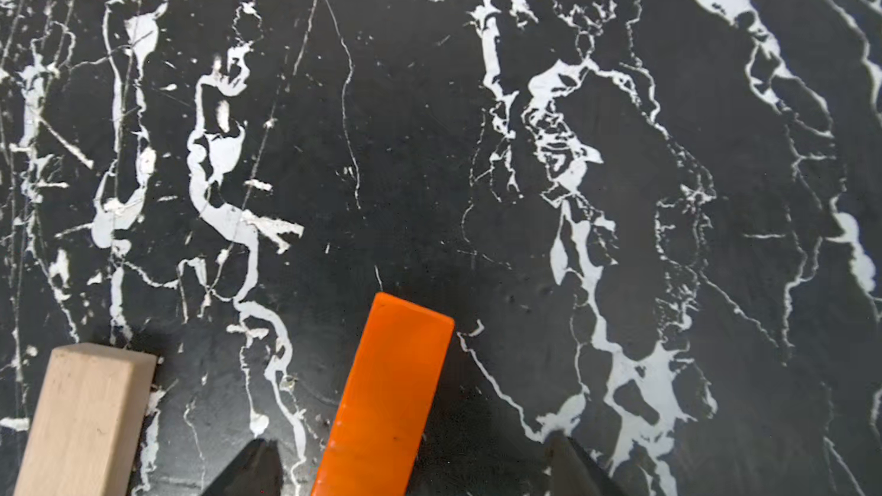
> is the plain-wood block on the gripper's right side
True or false?
false
> How far must the jaws travel forward to reach the level of the plain-wood block? In millimeters, please.
about 24 mm
